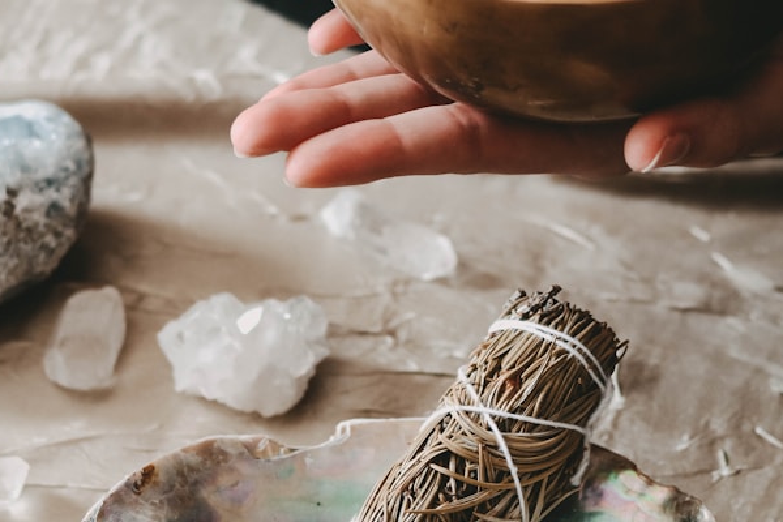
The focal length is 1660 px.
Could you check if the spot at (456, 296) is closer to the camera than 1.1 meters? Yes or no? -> yes
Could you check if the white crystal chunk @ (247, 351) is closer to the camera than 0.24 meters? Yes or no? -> no
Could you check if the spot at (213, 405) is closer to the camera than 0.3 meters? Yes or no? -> no
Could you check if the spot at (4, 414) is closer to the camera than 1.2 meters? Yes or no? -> yes
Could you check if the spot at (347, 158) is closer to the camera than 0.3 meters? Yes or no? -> no
